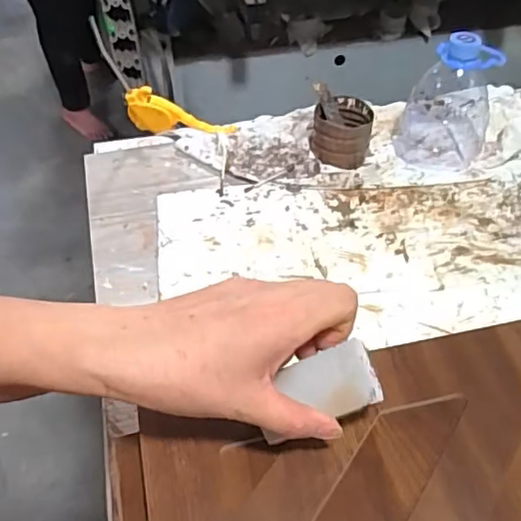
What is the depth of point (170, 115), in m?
0.682
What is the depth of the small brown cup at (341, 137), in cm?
63.7
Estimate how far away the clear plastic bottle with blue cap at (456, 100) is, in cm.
62.0
